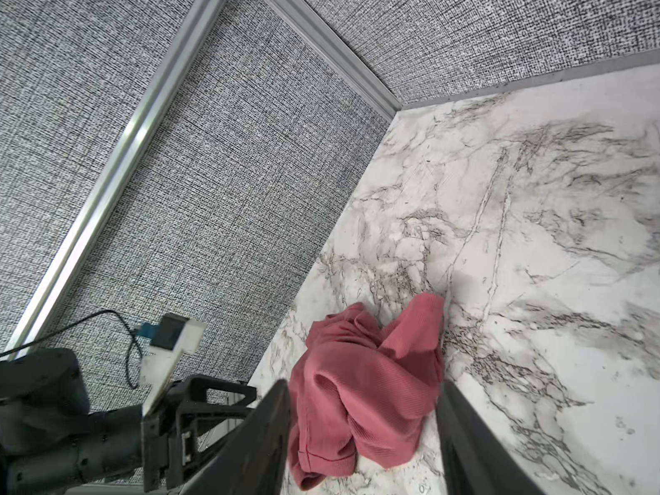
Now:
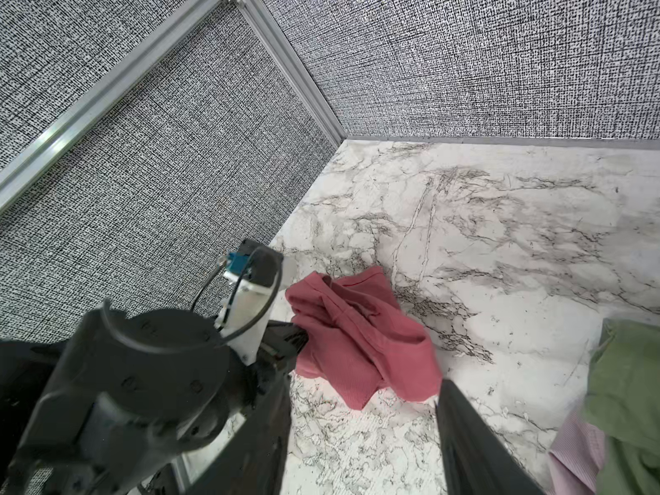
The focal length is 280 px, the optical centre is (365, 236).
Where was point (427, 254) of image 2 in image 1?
[496, 276]
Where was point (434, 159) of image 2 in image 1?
[512, 118]
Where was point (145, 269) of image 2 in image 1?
[212, 285]
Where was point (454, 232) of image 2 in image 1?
[543, 240]
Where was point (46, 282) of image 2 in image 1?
[134, 305]
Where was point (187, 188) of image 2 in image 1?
[236, 202]
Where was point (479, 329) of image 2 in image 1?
[589, 438]
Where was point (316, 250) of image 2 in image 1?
[361, 259]
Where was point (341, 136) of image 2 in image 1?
[394, 108]
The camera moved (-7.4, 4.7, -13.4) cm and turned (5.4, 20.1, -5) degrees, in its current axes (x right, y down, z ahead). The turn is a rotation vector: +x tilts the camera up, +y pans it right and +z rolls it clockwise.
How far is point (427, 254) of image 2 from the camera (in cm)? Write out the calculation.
In image 1: (496, 276)
Lens distortion: small
Corrected for the turn = (496, 276) rotated by (-5.4, -20.1, 5) degrees = (386, 305)
Shift in y = 305 − 254 = 51 px
Pixels from centre = 305 − 236 = 69 px
Depth = (focal length × move down − pixels from centre × move ahead) / shift = (280 × 4.7 − 69 × (-13.4)) / 51 = (1316 − (-924.6)) / 51 = 2240.6 / 51 = 43.9 cm
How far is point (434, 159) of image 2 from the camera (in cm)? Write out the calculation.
In image 1: (512, 118)
Lens distortion: small, but non-square pixels can throw off triangulation
Depth ≈ 54.8 cm
